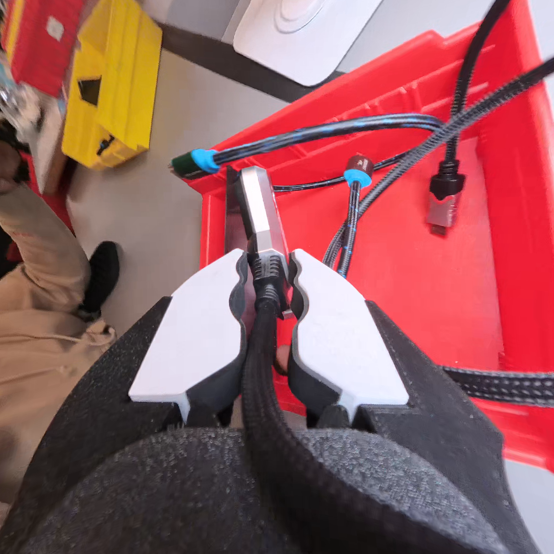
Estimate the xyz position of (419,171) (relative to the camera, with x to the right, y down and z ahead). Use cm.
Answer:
(12.2, -9.2, 22.6)

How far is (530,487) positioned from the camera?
176 millimetres

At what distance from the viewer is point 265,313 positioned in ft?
0.337

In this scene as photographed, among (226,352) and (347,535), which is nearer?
(347,535)

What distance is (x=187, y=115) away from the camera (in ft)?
1.507

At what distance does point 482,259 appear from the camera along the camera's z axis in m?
0.196

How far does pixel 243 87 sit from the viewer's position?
0.376m

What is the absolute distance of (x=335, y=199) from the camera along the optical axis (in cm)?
27.0

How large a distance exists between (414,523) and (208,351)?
0.055m

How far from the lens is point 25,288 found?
1.738 ft

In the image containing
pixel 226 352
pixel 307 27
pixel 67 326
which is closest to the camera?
pixel 226 352

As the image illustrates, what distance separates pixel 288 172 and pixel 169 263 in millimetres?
292

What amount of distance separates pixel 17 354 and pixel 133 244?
0.911 feet

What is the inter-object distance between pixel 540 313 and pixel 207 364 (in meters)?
0.166

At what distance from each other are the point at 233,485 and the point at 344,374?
3.7 centimetres

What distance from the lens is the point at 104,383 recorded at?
0.210 ft

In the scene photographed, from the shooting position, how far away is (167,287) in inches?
17.61

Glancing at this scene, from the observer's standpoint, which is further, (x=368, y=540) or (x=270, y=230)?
(x=270, y=230)

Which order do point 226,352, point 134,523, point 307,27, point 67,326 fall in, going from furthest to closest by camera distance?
point 67,326 → point 307,27 → point 226,352 → point 134,523

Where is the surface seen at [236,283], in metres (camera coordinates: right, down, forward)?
(-0.016, 0.002, 0.101)

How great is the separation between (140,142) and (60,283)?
0.344 metres

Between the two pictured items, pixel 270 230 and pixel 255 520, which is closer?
pixel 255 520

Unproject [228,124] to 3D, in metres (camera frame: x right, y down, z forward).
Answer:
(-0.077, -0.236, 0.390)
